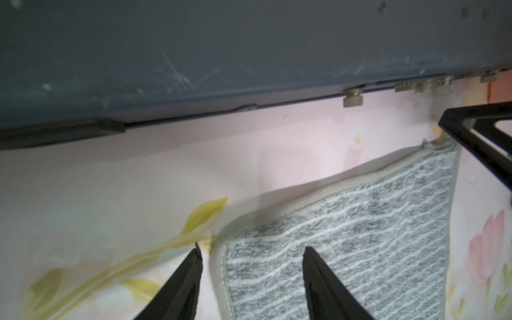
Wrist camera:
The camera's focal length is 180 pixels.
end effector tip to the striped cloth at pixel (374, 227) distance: 0.119 meters
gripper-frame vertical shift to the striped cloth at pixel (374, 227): down: 0.032 meters
